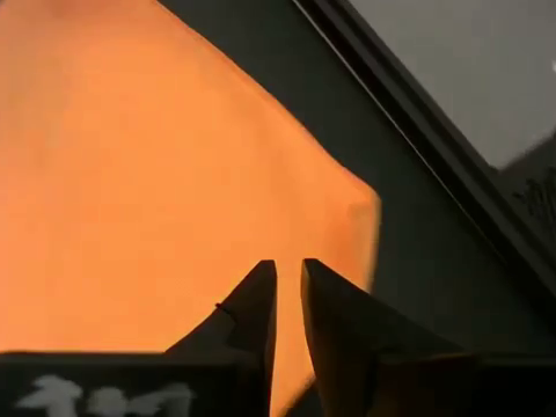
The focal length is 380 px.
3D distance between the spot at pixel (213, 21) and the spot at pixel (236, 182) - 138 millimeters.
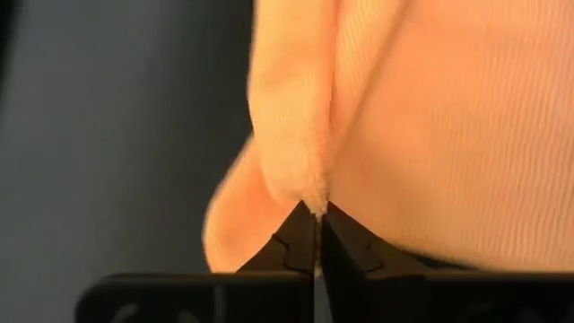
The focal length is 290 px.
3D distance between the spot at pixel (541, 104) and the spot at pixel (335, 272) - 98 millimeters.
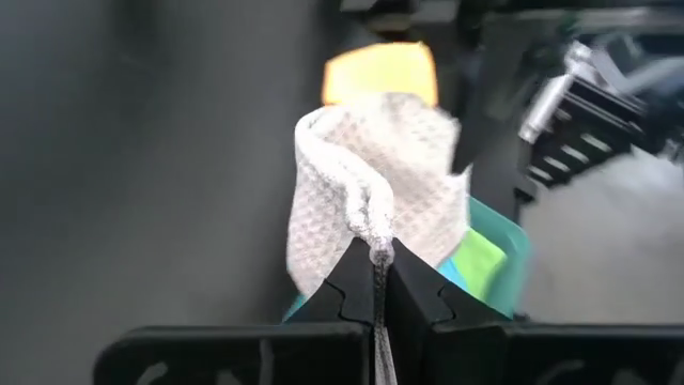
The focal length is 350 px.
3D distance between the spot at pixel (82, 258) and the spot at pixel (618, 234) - 1792 millimeters.
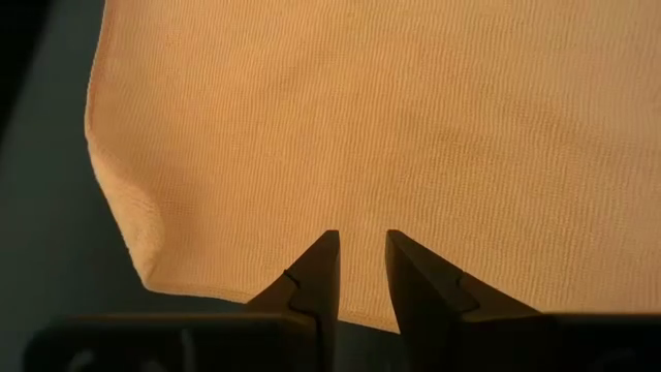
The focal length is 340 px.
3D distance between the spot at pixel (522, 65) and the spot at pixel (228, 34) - 148 millimeters.
